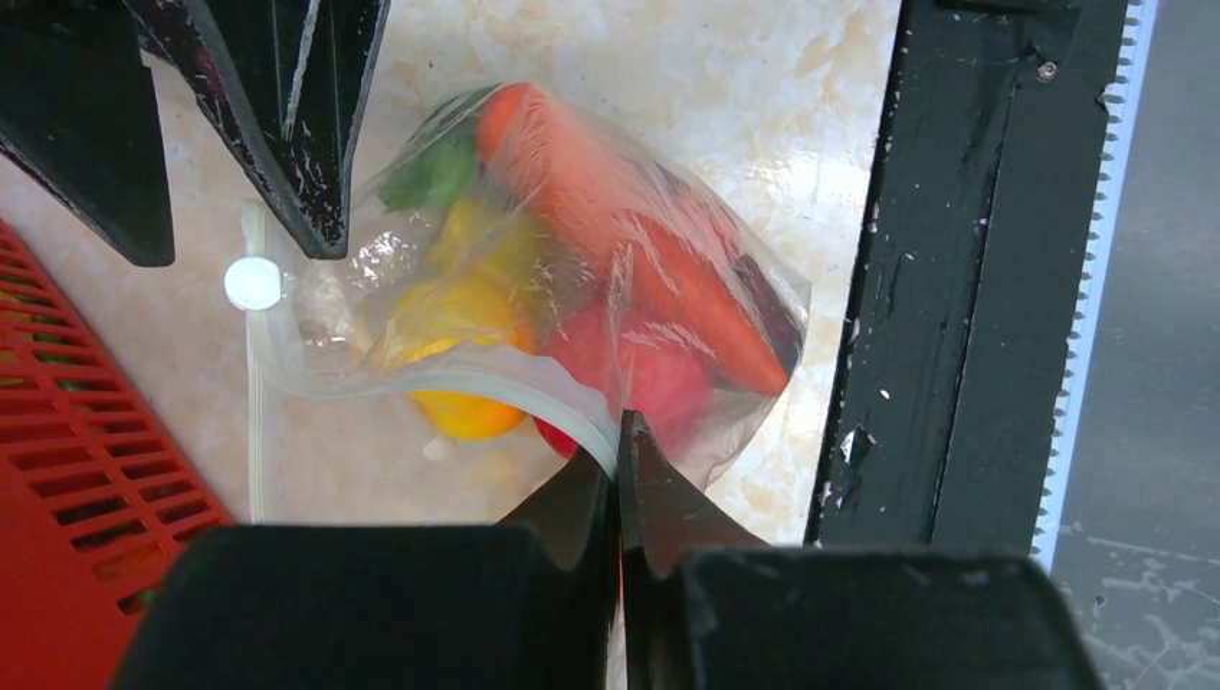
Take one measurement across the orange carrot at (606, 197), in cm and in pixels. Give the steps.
Physical span ~ 14.5 cm
Edges: (489, 101), (755, 318)
Span in the image = sqrt((755 - 489)**2 + (318 - 101)**2) = 343 px
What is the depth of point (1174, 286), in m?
0.334
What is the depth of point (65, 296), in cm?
37.6
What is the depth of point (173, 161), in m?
0.373
